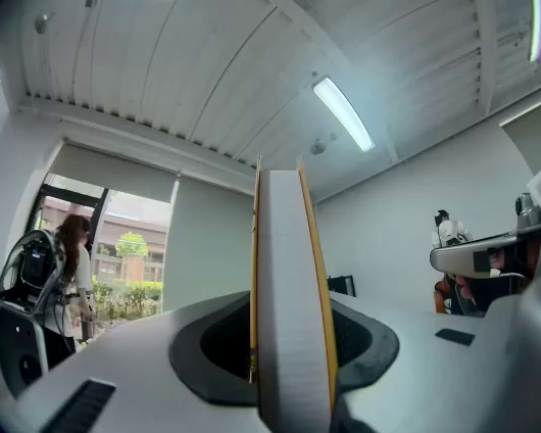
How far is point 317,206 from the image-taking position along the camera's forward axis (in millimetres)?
3494

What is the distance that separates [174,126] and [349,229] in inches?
130.78

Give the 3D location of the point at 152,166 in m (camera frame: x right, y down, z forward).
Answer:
(-1.562, -0.640, 1.732)

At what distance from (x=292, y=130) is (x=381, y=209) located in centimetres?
205.4

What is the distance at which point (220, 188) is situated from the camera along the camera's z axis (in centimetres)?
232.5

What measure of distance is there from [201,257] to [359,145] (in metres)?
2.39

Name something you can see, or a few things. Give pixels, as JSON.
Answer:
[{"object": "book", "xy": [293, 329]}]

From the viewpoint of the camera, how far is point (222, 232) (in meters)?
2.10

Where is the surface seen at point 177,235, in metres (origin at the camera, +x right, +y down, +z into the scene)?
(-1.113, 0.226, 1.702)

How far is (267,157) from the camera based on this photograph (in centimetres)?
231.7

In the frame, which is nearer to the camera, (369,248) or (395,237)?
(395,237)

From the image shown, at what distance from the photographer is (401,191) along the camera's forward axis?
211.1cm

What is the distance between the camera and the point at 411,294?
1.68 m

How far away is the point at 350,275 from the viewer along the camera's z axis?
2.49 meters

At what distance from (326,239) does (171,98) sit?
3.45 metres

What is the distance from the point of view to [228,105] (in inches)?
58.04

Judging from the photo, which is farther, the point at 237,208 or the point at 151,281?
the point at 237,208
